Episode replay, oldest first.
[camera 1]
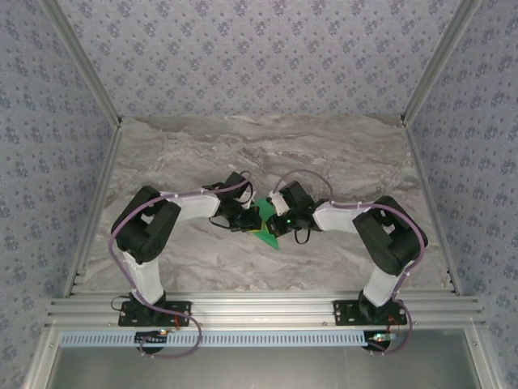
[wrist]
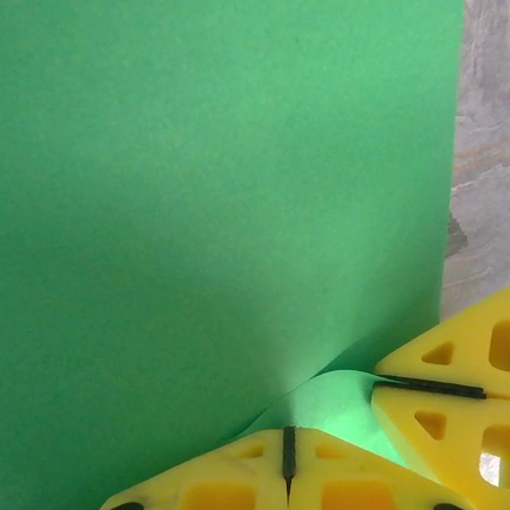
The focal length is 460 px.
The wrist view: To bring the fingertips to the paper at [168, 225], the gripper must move 2 cm left, 5 cm up and 1 cm back.
